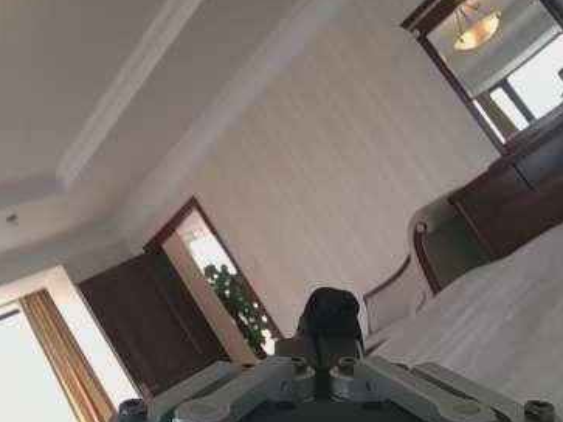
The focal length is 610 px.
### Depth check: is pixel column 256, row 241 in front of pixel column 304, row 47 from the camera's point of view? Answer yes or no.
No

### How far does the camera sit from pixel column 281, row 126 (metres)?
Around 4.34 metres

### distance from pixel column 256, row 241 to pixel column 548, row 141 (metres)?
Around 2.47 metres

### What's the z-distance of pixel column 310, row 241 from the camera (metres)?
Around 4.44 metres

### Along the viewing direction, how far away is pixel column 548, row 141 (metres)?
Around 2.84 metres

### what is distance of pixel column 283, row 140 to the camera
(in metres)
Around 4.36 metres

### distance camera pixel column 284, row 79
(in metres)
Around 4.22 metres

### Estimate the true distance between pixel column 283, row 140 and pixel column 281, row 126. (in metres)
Around 0.10 metres

